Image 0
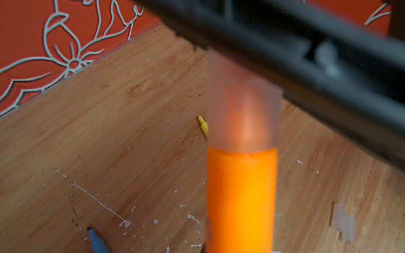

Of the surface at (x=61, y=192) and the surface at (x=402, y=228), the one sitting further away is the surface at (x=61, y=192).
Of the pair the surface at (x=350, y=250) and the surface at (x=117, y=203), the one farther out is the surface at (x=117, y=203).
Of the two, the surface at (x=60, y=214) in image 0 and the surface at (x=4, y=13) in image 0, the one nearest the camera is the surface at (x=60, y=214) in image 0.
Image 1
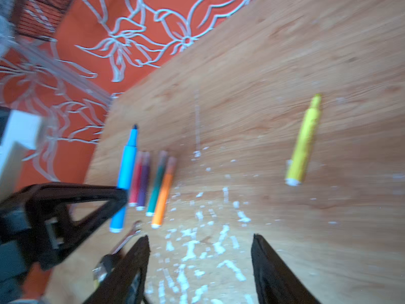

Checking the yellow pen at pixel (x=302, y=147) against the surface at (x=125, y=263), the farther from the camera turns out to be the yellow pen at pixel (x=302, y=147).
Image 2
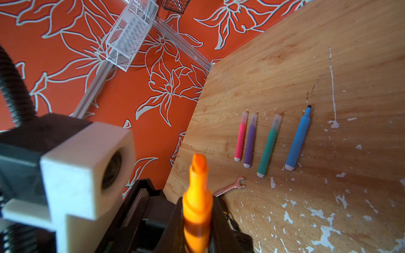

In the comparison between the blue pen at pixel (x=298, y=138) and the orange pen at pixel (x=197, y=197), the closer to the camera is the orange pen.
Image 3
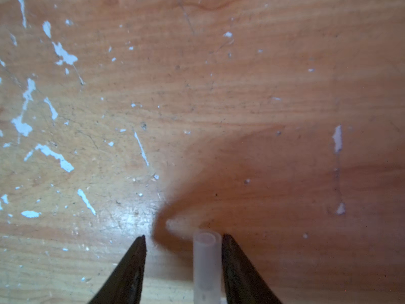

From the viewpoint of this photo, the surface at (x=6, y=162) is 11 cm away.
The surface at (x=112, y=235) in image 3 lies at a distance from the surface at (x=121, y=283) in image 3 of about 5 cm.
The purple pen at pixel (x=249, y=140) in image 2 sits 35 cm from the camera.
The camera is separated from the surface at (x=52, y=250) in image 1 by 16 cm.
